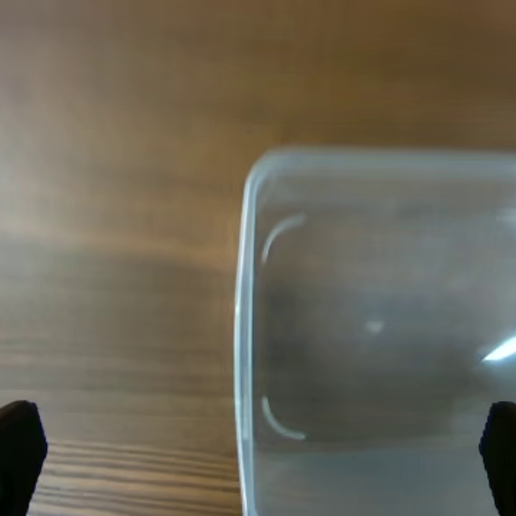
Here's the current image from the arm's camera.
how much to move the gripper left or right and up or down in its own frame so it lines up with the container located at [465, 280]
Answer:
137 mm right and 82 mm down.
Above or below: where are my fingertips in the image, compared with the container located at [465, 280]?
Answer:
Below.
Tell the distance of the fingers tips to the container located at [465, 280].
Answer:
265 mm.
